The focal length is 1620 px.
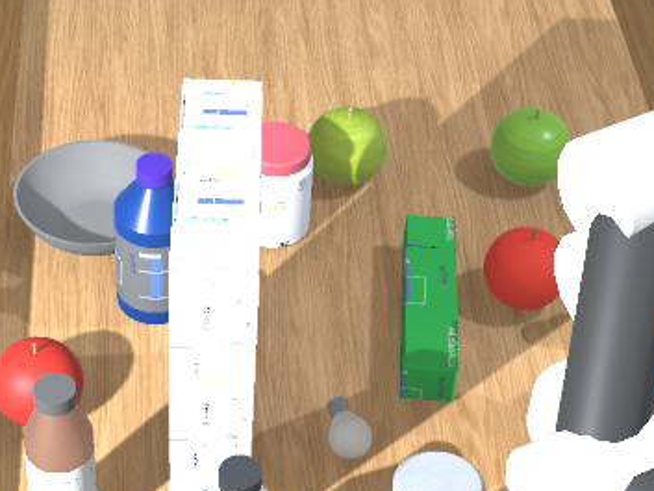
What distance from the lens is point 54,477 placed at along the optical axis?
3.788ft

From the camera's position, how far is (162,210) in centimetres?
132.6

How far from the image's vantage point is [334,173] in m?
1.51

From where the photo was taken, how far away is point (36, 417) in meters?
1.14

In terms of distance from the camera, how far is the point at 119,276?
138.4 centimetres

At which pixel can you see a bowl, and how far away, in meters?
(76, 193), 1.507 meters

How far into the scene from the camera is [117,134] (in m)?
1.58

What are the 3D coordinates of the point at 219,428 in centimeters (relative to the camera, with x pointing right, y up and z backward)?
(-7.6, -12.9, -113.8)

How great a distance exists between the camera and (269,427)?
1.32m

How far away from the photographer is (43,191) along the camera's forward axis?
4.885 feet
